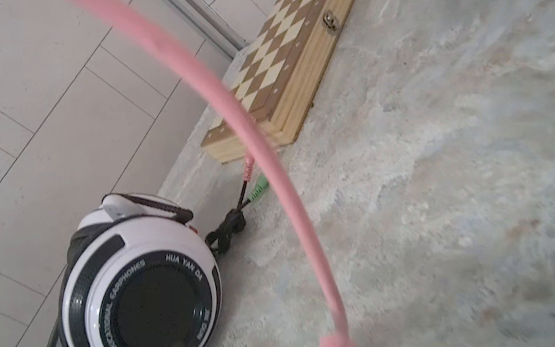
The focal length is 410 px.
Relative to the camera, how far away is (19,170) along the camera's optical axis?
51.6cm

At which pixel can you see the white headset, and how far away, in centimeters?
(144, 311), 23.5 centimeters

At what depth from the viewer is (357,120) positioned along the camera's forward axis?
0.946 ft

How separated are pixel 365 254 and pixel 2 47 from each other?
534 millimetres

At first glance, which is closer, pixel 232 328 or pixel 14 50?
pixel 232 328

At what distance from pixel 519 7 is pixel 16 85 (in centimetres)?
55.6

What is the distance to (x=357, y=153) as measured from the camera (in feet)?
0.878

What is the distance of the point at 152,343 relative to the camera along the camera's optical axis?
0.238m

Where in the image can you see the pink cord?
[134,19]

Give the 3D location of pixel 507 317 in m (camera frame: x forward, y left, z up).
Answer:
(0.152, -0.081, -0.048)

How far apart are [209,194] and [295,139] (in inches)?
4.79

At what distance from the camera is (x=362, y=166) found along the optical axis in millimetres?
257

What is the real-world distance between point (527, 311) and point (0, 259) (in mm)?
560

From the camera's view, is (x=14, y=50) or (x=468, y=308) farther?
(x=14, y=50)

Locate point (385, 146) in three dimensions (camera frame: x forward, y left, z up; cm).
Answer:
(25.1, -6.4, 1.5)

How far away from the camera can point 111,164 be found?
1.901ft

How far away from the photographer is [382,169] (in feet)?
0.790

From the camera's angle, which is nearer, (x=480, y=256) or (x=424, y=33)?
(x=480, y=256)

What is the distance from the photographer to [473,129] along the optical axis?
20.8 centimetres
